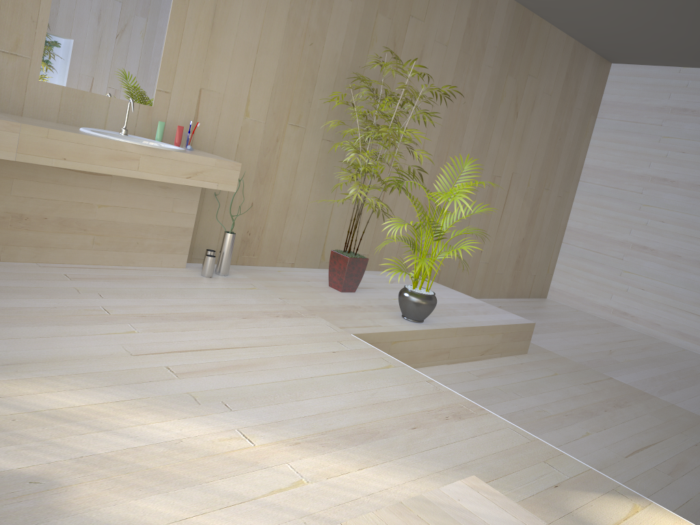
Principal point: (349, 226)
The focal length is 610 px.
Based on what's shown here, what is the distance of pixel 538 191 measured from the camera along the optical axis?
275 inches

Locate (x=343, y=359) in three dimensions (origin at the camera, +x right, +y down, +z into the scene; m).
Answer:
(-0.03, 0.65, 2.96)

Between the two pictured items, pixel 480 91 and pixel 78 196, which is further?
pixel 480 91

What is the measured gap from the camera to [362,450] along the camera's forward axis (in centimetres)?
209

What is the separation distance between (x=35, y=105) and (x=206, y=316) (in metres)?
1.49

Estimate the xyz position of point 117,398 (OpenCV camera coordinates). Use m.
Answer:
(-0.79, 0.59, 2.05)

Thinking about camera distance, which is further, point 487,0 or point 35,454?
point 487,0

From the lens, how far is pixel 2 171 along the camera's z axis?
3.13 metres

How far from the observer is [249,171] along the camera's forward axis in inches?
169

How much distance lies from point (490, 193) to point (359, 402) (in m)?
4.26

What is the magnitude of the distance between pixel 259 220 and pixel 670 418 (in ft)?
10.3

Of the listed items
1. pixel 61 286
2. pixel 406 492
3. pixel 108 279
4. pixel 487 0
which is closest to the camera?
pixel 406 492

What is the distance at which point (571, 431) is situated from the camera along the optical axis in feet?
11.3

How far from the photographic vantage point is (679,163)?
6.77 meters

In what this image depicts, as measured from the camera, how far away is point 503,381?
4046mm

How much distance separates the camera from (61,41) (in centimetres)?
329

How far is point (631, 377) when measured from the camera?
4908mm

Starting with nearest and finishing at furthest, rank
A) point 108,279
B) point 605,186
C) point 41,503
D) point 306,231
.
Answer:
point 41,503
point 108,279
point 306,231
point 605,186

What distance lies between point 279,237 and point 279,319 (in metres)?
1.34

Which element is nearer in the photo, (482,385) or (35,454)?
(35,454)

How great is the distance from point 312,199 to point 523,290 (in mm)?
3654

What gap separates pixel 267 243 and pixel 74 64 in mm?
1818

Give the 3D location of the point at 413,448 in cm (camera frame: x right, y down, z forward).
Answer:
(23, 81, 219)
